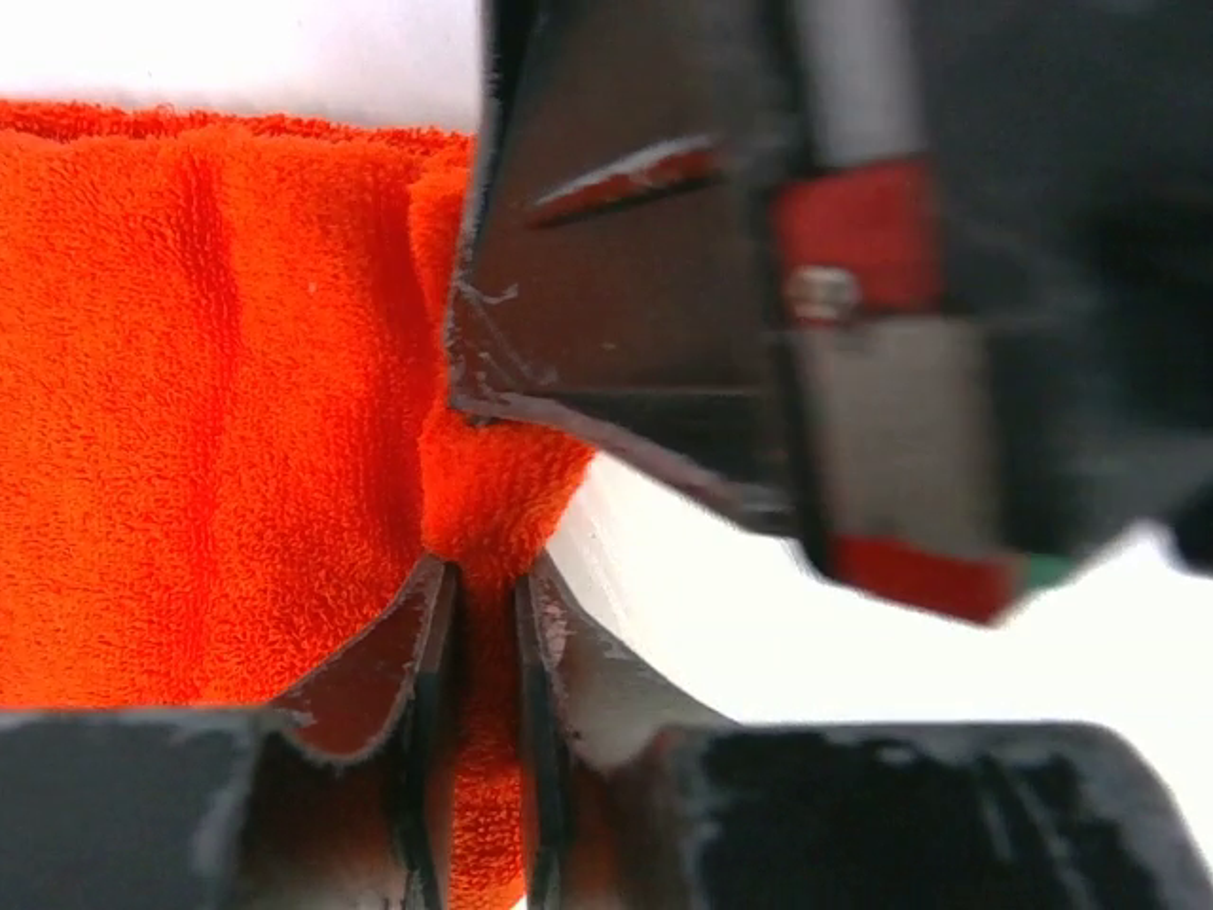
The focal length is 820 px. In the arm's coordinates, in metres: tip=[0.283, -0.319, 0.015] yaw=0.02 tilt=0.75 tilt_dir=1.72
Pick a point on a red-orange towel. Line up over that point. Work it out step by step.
Red-orange towel: pixel (80, 454)
Spot straight below the gripper: (487, 559)
Offset right in the picture ≈ -0.074 m
Offset up in the picture ≈ 0.019 m
Picture right, in the arm's axes = (cos(yaw), sin(yaw)) = (cos(0.02), sin(0.02)) = (1.000, 0.020)
Picture up, in the arm's axes = (-sin(yaw), cos(yaw)) = (-0.020, 1.000)
Move = offset right × picture right + offset up × picture up = -0.074 × (1.000, 0.020) + 0.019 × (-0.020, 1.000) = (-0.074, 0.018) m
Goal = tip + move = (0.283, -0.319) + (-0.074, 0.018) = (0.209, -0.301) m
Distance to move = √((-0.074)² + 0.018²) = 0.076 m
Lined up before the move (within 0.02 m)? 0.076 ≥ 0.02, so no
